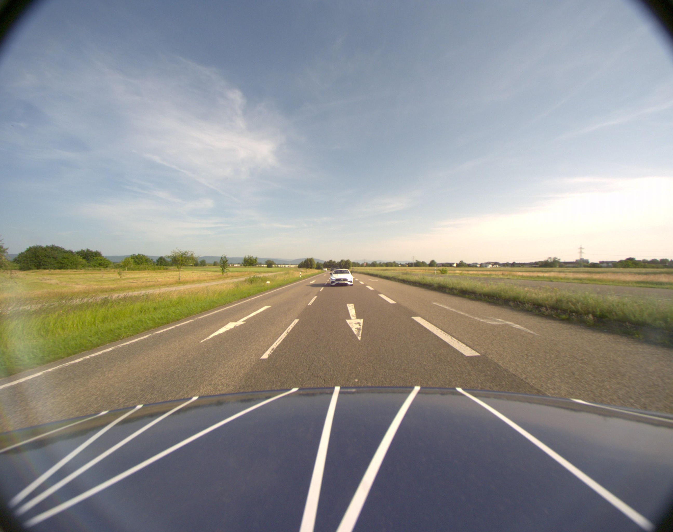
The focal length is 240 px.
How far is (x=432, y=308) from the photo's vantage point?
8974 mm

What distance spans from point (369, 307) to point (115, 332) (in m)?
7.86

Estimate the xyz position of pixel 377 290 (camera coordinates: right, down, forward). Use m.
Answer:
(2.64, 1.47, 15.87)

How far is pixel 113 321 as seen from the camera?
773cm

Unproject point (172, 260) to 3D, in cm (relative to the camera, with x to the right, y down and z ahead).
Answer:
(-2342, -114, 3353)

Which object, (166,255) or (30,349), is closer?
(30,349)

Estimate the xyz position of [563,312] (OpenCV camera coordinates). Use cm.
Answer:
(619, 121, 650)

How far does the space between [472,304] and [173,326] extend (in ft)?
35.8

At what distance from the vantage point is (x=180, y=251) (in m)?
33.5

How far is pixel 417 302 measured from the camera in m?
10.3

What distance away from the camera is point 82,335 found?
6.57 m

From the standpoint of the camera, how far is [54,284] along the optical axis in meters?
31.2

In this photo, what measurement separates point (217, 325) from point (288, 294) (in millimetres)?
7874

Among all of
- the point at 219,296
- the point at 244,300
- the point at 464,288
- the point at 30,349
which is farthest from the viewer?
the point at 219,296

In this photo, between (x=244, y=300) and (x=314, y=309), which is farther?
(x=244, y=300)

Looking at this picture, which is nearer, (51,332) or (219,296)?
(51,332)

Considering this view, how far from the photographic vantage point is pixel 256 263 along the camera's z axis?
60857 mm

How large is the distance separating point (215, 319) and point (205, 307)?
6.08 ft

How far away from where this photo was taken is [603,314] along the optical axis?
577 cm

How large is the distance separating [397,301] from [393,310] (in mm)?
2101

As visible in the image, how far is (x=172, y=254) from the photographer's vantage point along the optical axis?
107 ft

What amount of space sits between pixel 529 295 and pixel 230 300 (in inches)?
512

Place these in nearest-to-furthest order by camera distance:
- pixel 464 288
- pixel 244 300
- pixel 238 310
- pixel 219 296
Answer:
pixel 238 310 < pixel 464 288 < pixel 244 300 < pixel 219 296
